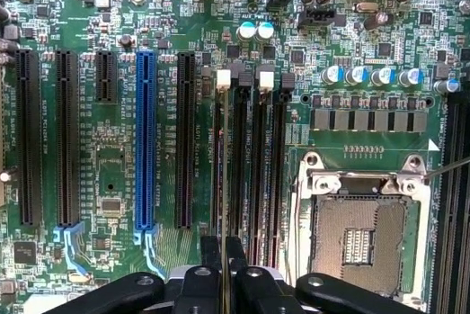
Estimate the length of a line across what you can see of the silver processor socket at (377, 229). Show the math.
Physical size ~ 7.6 cm
Opposite edges: (290, 225), (427, 232)
Size in pixels = sqrt((427 - 290)**2 + (232 - 225)**2) = 137 px
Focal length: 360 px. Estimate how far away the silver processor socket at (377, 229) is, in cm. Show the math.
Distance from the camera = focal length * physical size / size in pixels = 360 * 7.6 / 137 = 20.0 cm
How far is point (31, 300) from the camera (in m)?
0.192
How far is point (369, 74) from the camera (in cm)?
18.5
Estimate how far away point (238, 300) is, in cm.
11.3
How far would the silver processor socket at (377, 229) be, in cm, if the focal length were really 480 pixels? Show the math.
Distance from the camera = focal length * physical size / size in pixels = 480 * 7.6 / 137 = 26.6 cm
